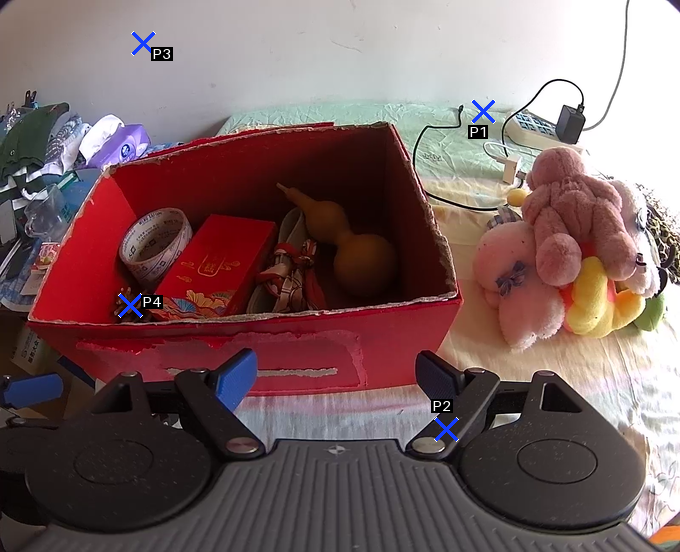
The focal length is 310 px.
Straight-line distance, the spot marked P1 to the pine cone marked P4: 70.3 centimetres.
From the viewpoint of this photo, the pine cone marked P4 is 24.6 centimetres away.
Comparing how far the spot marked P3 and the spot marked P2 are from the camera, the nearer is the spot marked P2.
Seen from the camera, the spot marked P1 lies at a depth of 56.0 centimetres.
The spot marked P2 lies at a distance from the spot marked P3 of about 76.7 centimetres.
